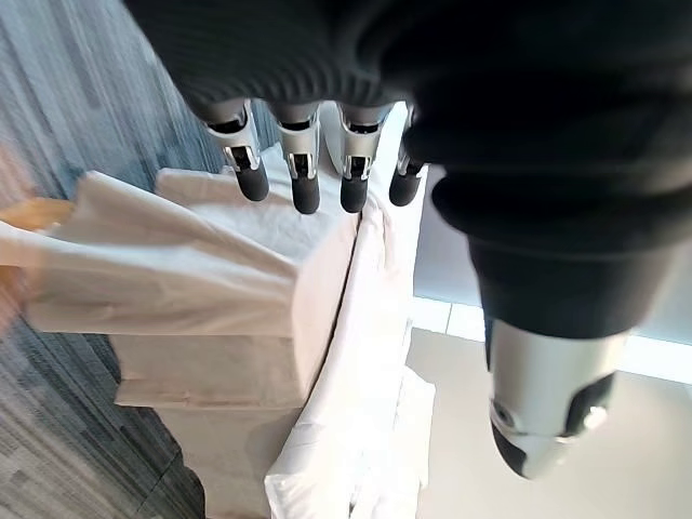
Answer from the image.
Q: How far away does the surface at x=355, y=288 sit from the point where this was shot?
A: 64.6 cm
Q: Give me the range from the camera to the surface at x=497, y=244.
A: 6.9 cm
Q: Which of the surface at x=516, y=303 or the surface at x=226, y=310 is the shorter distance from the camera?
A: The surface at x=516, y=303
Q: How far is it from the surface at x=226, y=310 over to the surface at x=516, y=303?
A: 45.1 cm
Q: I'd like to know the distance between the surface at x=355, y=288 and the surface at x=100, y=317.
A: 39.9 cm
